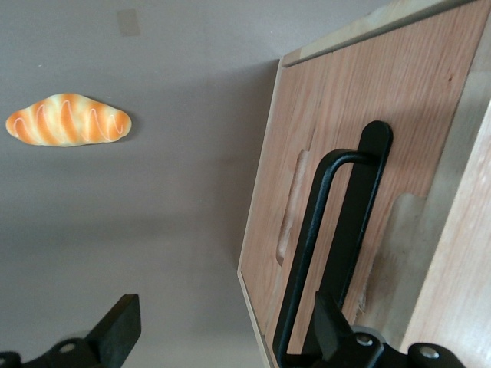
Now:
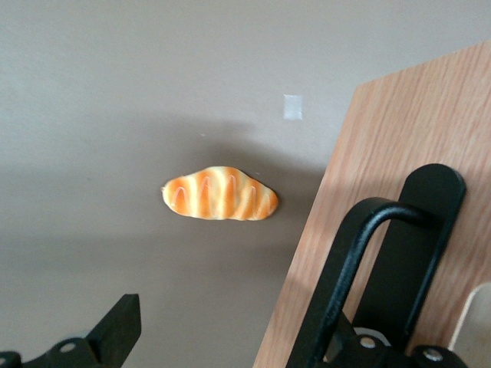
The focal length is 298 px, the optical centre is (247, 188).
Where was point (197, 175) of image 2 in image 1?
[34, 105]
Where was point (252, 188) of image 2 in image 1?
[93, 110]
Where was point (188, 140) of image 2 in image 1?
[26, 72]
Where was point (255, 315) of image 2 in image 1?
[142, 231]
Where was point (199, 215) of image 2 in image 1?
[47, 142]
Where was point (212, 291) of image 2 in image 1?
[94, 213]
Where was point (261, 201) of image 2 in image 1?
[107, 122]
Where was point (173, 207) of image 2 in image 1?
[19, 137]
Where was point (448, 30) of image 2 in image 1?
out of view
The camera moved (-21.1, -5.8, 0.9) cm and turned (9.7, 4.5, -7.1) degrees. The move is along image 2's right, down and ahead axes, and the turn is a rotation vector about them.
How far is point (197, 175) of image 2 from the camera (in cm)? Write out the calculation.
In image 1: (34, 105)
Lens distortion: small
Corrected for the turn = (34, 105) rotated by (-9.7, -4.5, 7.1) degrees = (16, 127)
Disparity in x = 16 - 197 = -181 px
Pixels from centre = 16 - 247 = -231 px
Depth = (focal length * move right - pixels from centre * move ahead) / disparity = (298 * (-21.1) - (-231) * 0.9) / (-181) = (-6287.8 - (-207.9)) / (-181) = -6079.9 / (-181) = 33.6 cm
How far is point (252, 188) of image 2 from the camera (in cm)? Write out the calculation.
In image 1: (93, 110)
Lens distortion: small
Corrected for the turn = (93, 110) rotated by (-9.7, -4.5, 7.1) degrees = (76, 140)
Disparity in x = 76 - 252 = -176 px
Pixels from centre = 76 - 247 = -171 px
Depth = (focal length * move right - pixels from centre * move ahead) / disparity = (298 * (-21.1) - (-171) * 0.9) / (-176) = (-6287.8 - (-153.9)) / (-176) = -6133.9 / (-176) = 34.9 cm
